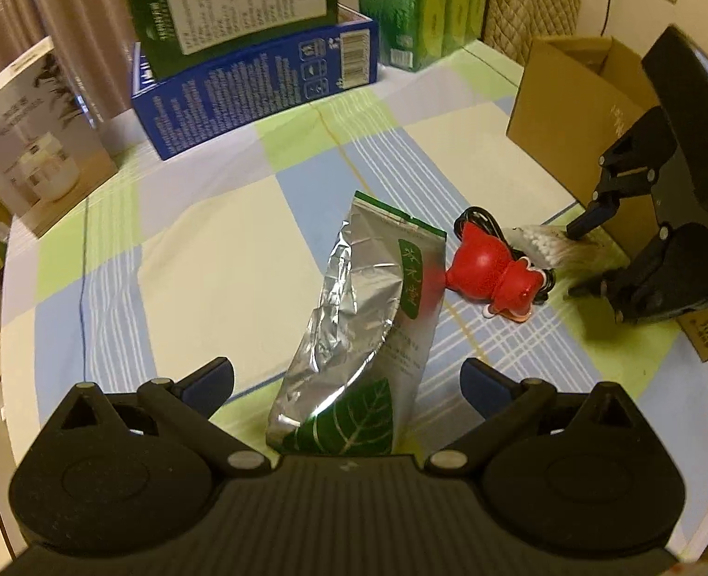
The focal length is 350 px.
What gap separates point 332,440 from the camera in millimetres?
176

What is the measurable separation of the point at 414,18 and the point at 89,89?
3.782ft

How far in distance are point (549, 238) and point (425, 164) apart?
0.456 ft

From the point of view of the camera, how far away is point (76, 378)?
213 mm

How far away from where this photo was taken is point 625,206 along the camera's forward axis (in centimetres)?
24.2

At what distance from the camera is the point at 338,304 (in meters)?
0.221

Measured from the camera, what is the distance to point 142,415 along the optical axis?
78 millimetres

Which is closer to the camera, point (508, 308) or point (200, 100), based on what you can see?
point (508, 308)

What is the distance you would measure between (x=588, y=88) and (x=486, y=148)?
0.135m

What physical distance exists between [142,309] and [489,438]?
0.267m

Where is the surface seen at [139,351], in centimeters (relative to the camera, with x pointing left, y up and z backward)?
(16.4, -5.0, -22.7)

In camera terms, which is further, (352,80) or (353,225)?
(352,80)

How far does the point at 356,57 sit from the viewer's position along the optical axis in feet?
1.107

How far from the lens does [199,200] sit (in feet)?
0.962

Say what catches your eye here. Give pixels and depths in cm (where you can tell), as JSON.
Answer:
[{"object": "green box", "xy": [236, 15], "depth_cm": 23.5}, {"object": "white box", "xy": [41, 136]}, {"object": "blue box", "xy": [254, 89], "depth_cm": 31.3}, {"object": "open cardboard box", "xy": [571, 93], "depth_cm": 23.0}, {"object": "swab bag", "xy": [538, 247], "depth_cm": 23.1}, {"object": "coiled black cable", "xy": [477, 214]}]

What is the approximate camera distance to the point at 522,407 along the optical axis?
0.259 feet

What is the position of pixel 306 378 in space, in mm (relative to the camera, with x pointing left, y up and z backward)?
(27, -52, -193)

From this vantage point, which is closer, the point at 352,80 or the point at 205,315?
the point at 205,315
